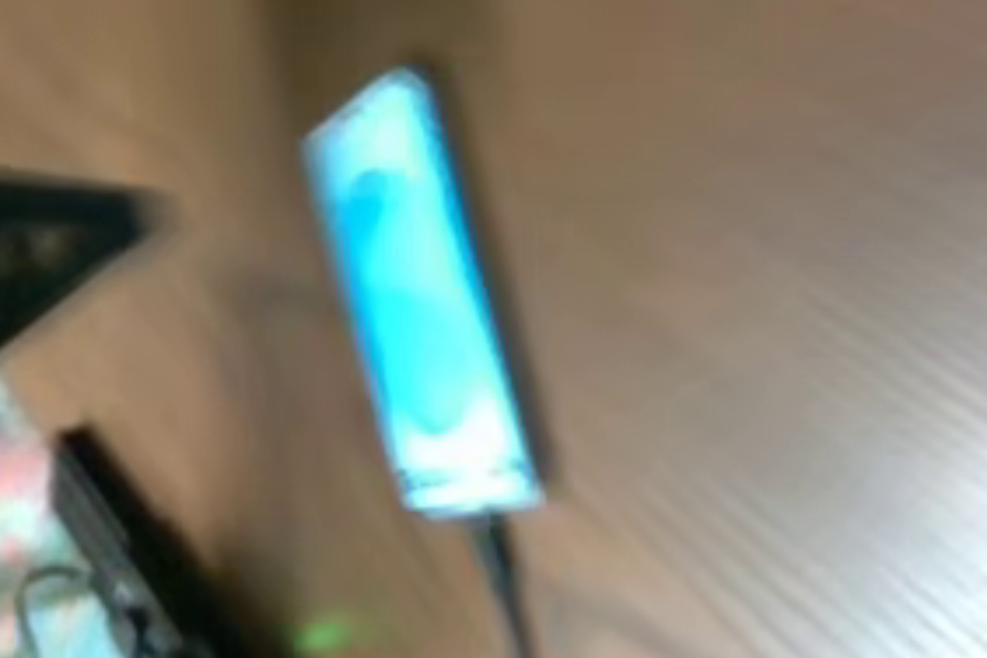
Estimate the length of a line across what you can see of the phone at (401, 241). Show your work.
Real span ≈ 14.7 cm
Endpoints: (362, 92), (473, 512)
Apparent span = √((473 - 362)² + (512 - 92)²) = 434 px
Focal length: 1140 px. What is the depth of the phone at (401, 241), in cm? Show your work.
Depth = focal length × real span / apparent span = 1140 × 14.7 / 434 = 38.6 cm
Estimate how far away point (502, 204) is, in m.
0.35
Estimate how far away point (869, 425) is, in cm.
26.5
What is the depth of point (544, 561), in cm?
36.8
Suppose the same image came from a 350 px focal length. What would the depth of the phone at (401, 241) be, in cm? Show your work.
Depth = focal length × real span / apparent span = 350 × 14.7 / 434 = 11.9 cm
